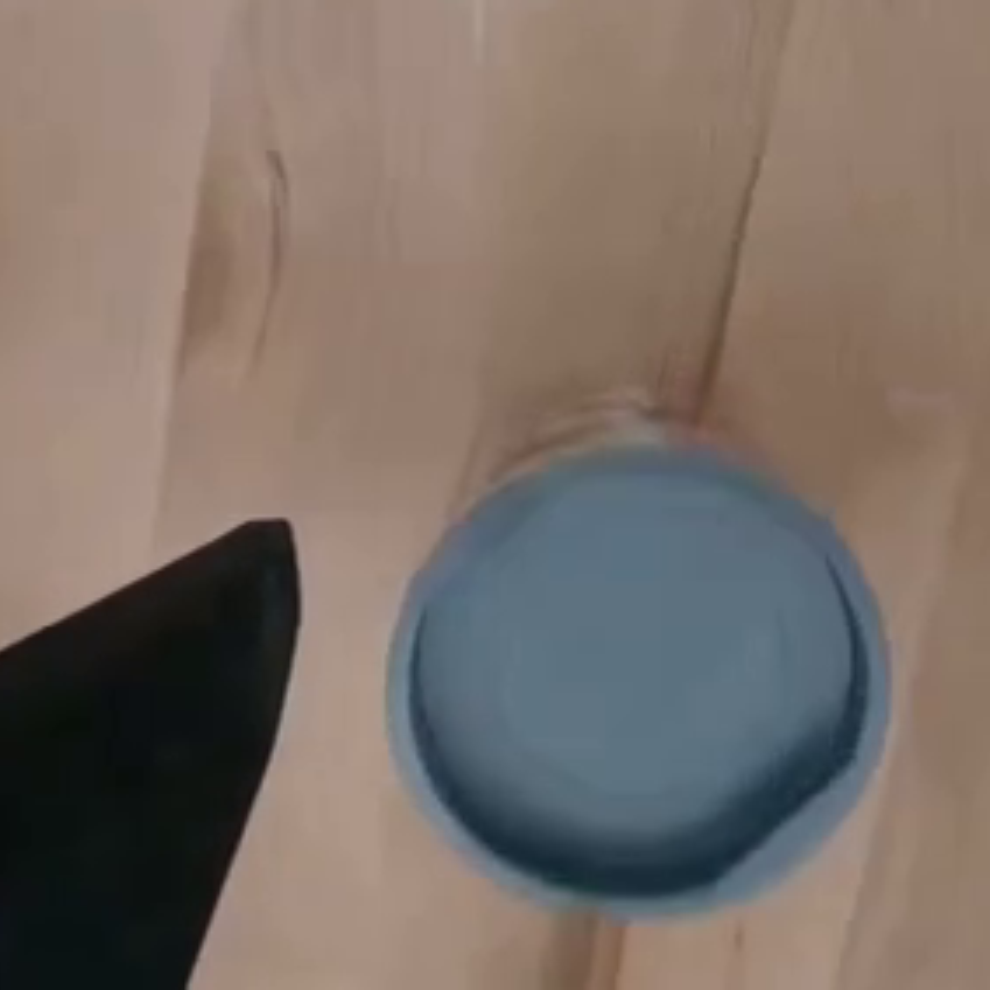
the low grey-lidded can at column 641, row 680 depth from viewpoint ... 14 cm
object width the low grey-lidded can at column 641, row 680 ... 6 cm
